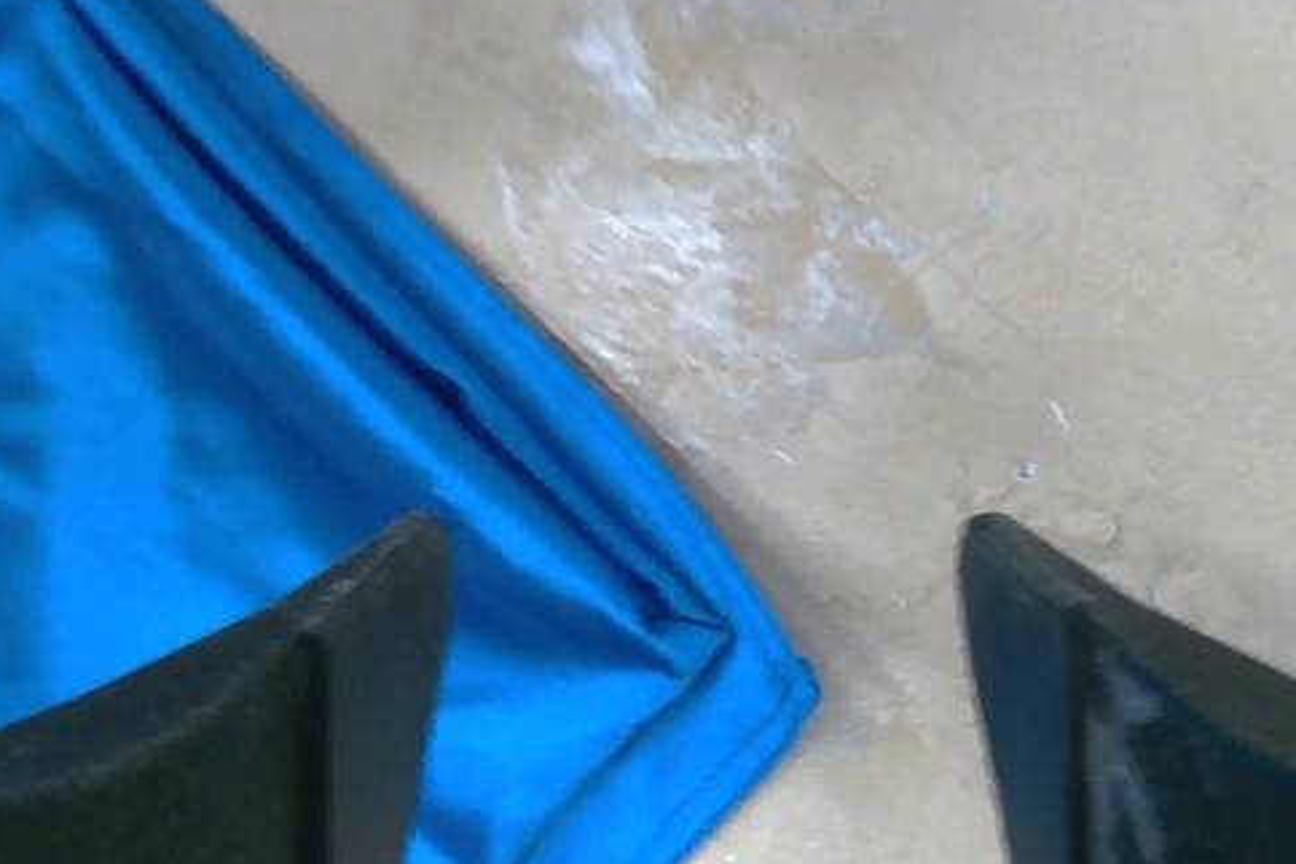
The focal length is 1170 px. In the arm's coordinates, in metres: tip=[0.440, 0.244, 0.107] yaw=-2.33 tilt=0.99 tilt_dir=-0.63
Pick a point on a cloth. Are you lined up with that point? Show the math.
Cloth: at (81, 355)
Spot straight below the gripper: (797, 527)
Error right in the picture: about -0.160 m
Error up in the picture: about 0.038 m
Picture right, in the arm's axes = (cos(yaw), sin(yaw)) = (cos(-2.33), sin(-2.33)) = (-0.688, -0.725)
Picture up, in the arm's axes = (-sin(yaw), cos(yaw)) = (0.725, -0.688)
Move = error right * picture right + error up * picture up = -0.160 * (-0.688, -0.725) + 0.038 * (0.725, -0.688) = (0.138, 0.090) m
Target = tip + move = (0.440, 0.244) + (0.138, 0.090) = (0.578, 0.334) m
Distance to move = sqrt(0.138^2 + 0.090^2) = 0.165 m
Lined up (within 0.02 m)? 0.165 >= 0.02, so no
